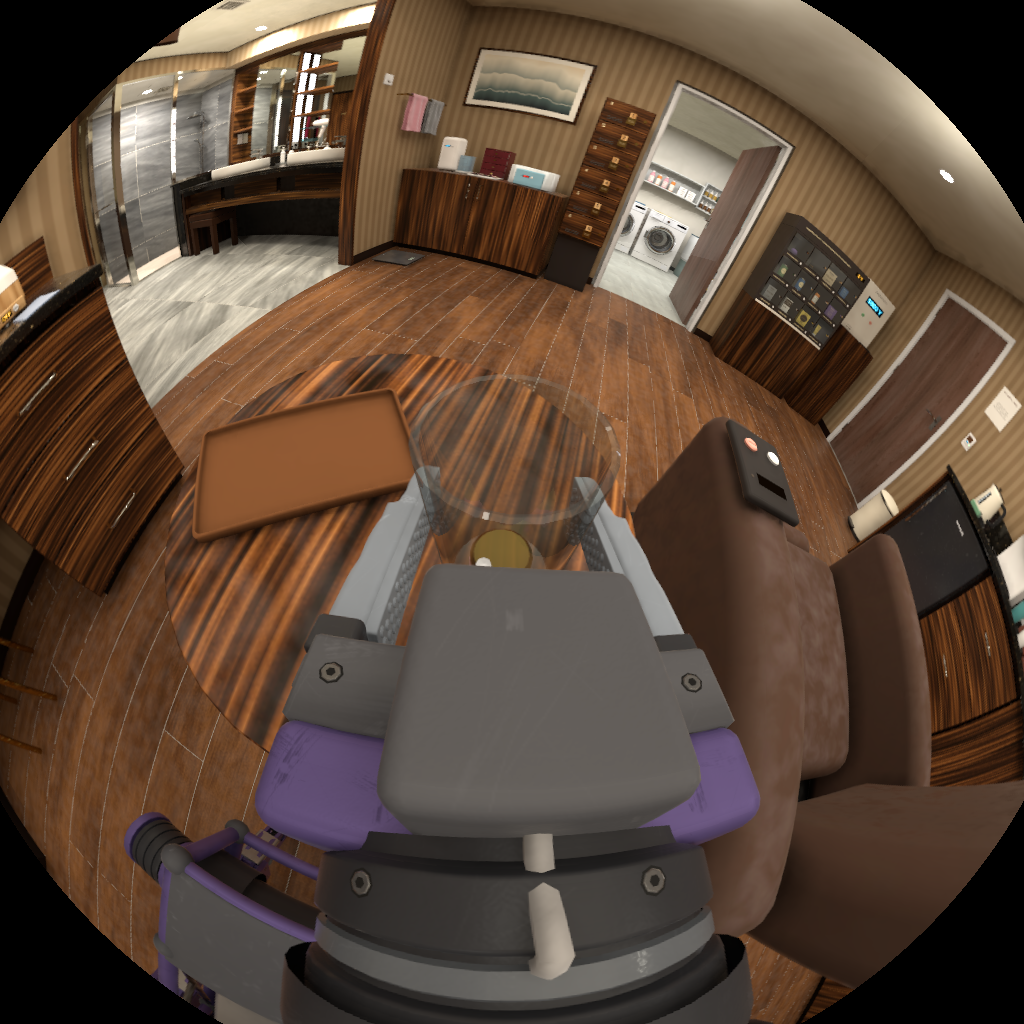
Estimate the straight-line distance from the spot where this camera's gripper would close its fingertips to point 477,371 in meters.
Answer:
0.264

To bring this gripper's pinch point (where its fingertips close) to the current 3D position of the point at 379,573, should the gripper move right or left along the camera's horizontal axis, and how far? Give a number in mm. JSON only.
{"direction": "left", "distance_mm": 34}

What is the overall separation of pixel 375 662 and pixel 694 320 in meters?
3.361

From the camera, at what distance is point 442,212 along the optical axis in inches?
74.47

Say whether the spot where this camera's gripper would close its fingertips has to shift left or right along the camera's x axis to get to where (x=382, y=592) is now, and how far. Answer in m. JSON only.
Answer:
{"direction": "left", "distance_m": 0.031}

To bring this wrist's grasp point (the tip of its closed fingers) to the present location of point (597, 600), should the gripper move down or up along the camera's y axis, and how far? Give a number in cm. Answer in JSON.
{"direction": "down", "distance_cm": 2.4}

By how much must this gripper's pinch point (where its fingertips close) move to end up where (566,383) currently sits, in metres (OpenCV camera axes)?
(0.249, -0.568, 1.349)

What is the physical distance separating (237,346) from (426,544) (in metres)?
1.758

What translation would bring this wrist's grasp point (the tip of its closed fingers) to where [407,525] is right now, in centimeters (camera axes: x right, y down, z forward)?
(-3.3, 1.6, -5.2)

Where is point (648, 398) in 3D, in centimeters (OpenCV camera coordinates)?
(69.3, -57.6, 164.5)

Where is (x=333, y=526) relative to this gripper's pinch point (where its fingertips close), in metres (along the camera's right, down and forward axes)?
(-0.130, 0.023, 0.073)

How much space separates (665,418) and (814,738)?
149.6 centimetres

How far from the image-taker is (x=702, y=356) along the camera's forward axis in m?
2.297

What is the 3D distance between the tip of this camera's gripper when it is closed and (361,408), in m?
0.215

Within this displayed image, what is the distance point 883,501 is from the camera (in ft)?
4.614

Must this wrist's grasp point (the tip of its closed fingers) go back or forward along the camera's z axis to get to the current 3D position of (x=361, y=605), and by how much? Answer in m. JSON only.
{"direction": "back", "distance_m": 0.087}

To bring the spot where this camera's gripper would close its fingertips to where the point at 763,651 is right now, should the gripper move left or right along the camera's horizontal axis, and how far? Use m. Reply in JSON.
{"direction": "right", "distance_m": 0.254}

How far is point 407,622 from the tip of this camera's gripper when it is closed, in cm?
11.9

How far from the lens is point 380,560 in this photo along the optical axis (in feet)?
0.320

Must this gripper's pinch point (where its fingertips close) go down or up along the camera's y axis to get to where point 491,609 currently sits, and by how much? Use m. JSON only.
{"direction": "down", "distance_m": 0.024}
